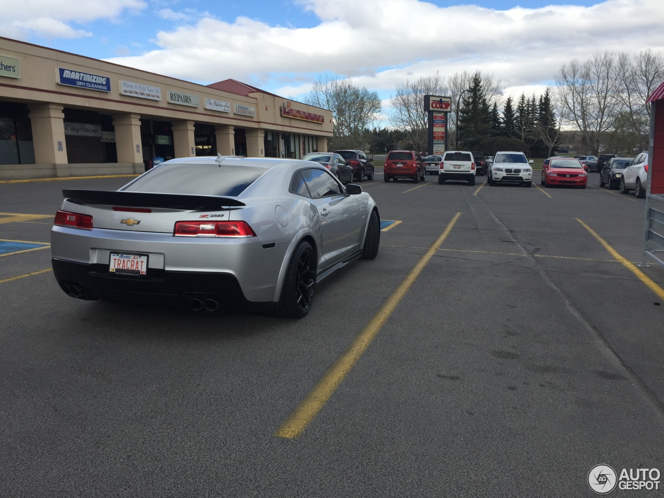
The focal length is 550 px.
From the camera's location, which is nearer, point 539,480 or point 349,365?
point 539,480

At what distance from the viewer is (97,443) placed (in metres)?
2.91

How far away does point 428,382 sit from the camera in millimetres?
3781

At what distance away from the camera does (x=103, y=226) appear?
4.49m

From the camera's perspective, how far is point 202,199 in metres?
4.31

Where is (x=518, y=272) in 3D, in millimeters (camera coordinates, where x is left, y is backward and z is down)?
(-2496, -7391, 316)

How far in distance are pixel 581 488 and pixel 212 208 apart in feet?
10.2

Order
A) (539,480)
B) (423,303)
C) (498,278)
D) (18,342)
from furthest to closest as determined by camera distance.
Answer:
(498,278) → (423,303) → (18,342) → (539,480)

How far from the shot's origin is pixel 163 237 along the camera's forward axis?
4.29 meters

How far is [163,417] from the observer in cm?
321

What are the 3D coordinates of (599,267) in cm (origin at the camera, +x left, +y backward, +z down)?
(-376, -776, 27)

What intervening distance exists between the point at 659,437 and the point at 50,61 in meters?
28.5

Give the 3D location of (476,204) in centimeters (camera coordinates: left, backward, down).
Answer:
(-474, -1806, -147)

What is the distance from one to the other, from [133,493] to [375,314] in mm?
3217

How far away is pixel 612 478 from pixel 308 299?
3.12 m

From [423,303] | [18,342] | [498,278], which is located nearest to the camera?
[18,342]

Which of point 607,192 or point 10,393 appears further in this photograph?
point 607,192

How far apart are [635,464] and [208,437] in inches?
87.5

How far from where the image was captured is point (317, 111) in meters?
56.9

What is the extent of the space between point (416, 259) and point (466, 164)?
832 inches

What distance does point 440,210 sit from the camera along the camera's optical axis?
612 inches

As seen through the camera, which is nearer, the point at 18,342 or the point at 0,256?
the point at 18,342

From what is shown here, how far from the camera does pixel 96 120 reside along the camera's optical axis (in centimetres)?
3175
